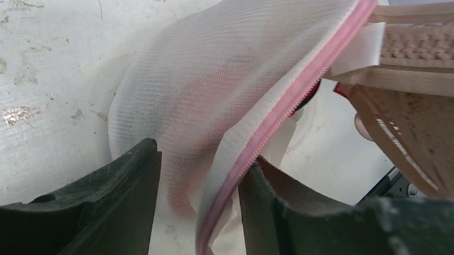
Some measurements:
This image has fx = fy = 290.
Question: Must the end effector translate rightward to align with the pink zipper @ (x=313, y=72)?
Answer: Yes.

